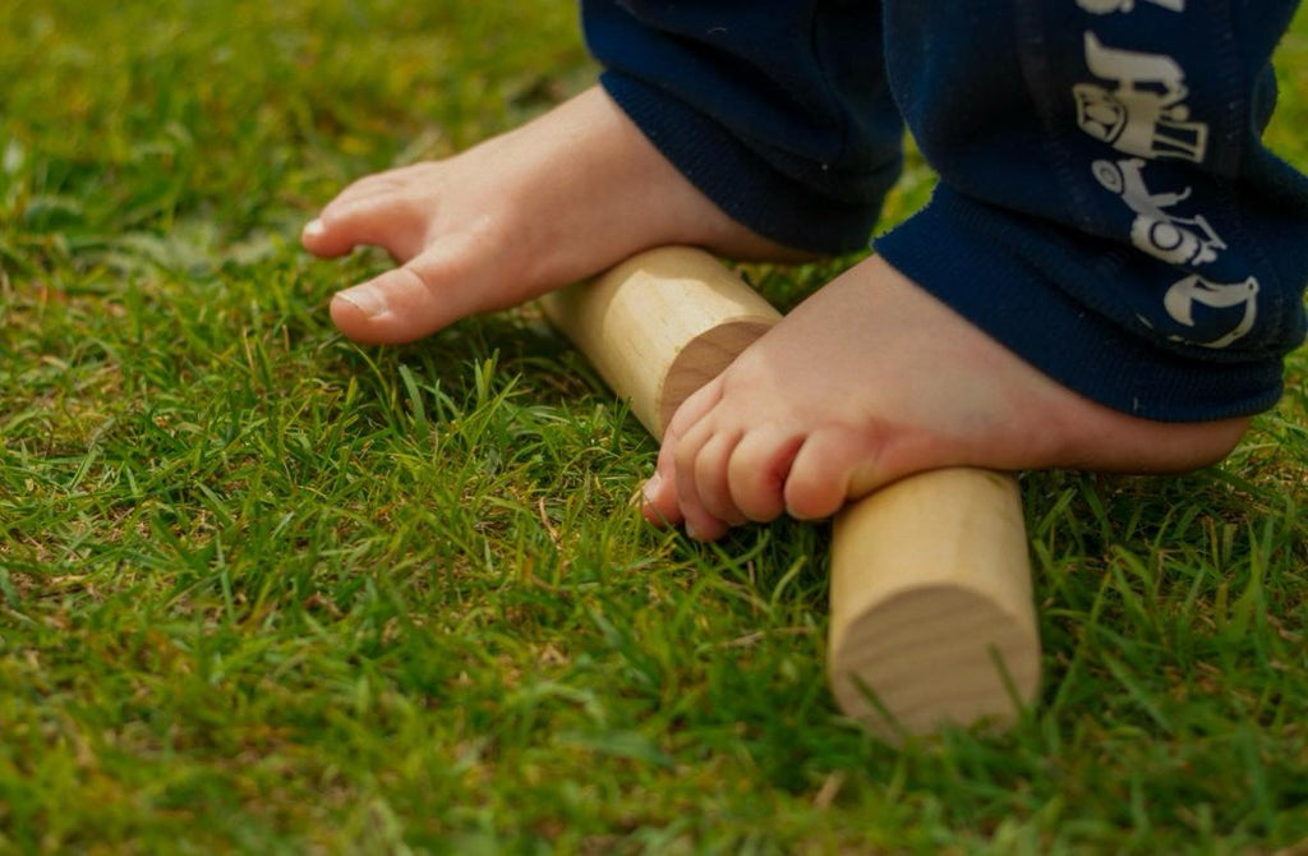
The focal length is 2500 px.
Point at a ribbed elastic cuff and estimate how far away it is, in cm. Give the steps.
Location: (1064, 323)
Opposite edges: (894, 229), (1248, 414)
Apparent size = √((1248 − 894)² + (414 − 229)²) = 399 px
True size ≈ 9.2 cm
Distance from the camera = focal length × true size / apparent size = 2500 × 9.2 / 399 = 57.6 cm
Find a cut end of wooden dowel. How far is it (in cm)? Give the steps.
Location: (935, 663)
Opposite edges: (830, 672), (1037, 656)
Apparent size = √((1037 − 830)² + (672 − 656)²) = 208 px
True size ≈ 4.3 cm
Distance from the camera = focal length × true size / apparent size = 2500 × 4.3 / 208 = 51.7 cm
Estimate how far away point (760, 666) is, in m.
0.541
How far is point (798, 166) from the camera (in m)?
0.684
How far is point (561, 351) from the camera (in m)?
0.695
